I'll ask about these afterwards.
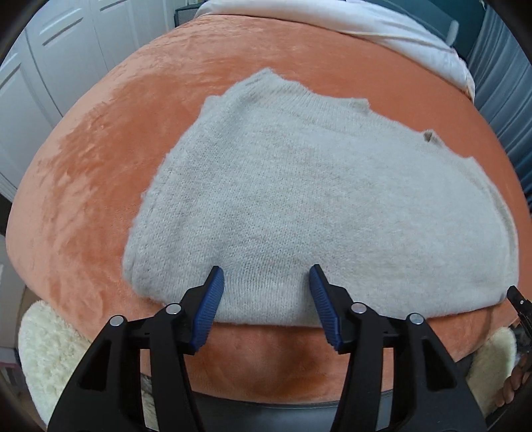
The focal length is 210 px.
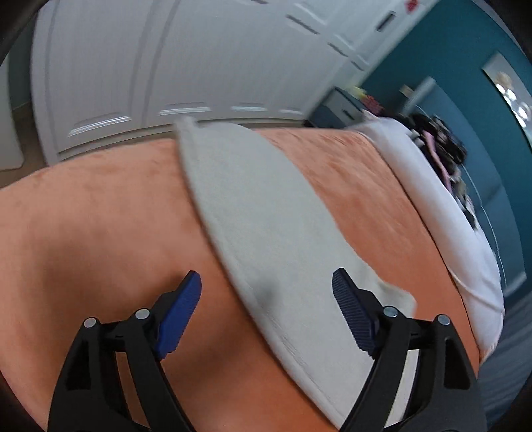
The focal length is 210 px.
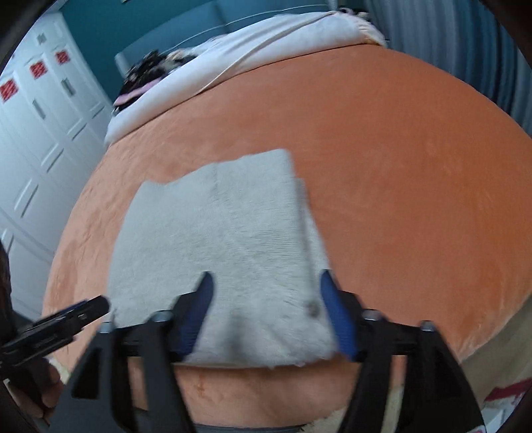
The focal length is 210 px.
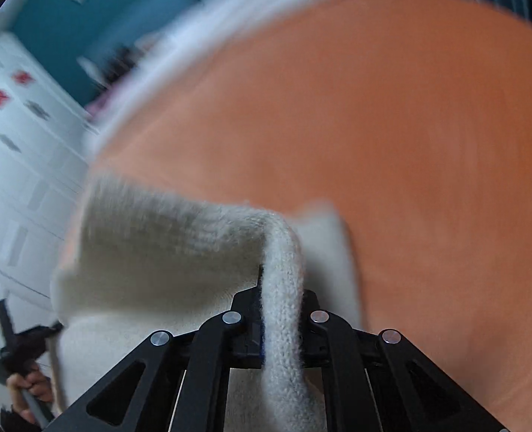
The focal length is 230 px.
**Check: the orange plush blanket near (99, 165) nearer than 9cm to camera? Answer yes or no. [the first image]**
No.

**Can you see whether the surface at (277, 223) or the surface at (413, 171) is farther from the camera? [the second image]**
My answer is the surface at (413, 171).

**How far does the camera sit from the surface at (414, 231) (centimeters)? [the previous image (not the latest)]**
17.7cm, roughly.

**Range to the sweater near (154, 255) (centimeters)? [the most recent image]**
12.9cm from the camera.

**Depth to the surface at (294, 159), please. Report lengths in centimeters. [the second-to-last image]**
About 29.7cm from the camera.

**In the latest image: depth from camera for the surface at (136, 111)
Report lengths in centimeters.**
The surface at (136, 111) sits about 73.3cm away.

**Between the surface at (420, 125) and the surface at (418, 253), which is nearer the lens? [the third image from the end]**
The surface at (418, 253).

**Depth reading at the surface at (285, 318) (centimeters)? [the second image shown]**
14.5cm or so.

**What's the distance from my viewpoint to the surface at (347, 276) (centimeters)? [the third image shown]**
17.7cm.

